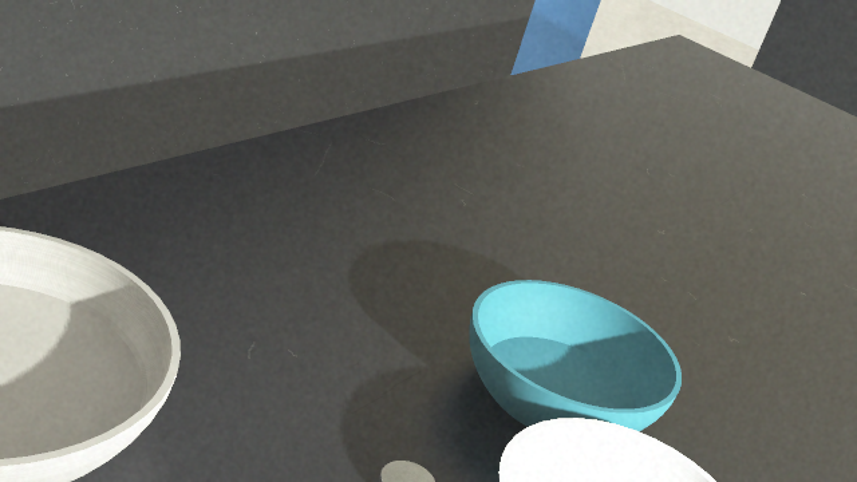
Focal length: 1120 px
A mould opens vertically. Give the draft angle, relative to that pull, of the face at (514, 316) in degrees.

29

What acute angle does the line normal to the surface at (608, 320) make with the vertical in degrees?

77

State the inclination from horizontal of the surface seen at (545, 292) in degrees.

83

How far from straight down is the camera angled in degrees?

62

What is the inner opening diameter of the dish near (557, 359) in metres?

0.09

